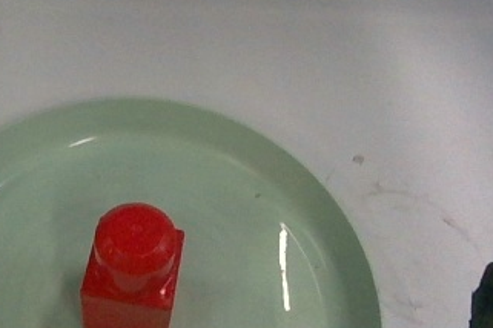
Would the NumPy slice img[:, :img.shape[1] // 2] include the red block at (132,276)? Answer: Yes.
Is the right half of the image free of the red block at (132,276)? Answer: Yes.
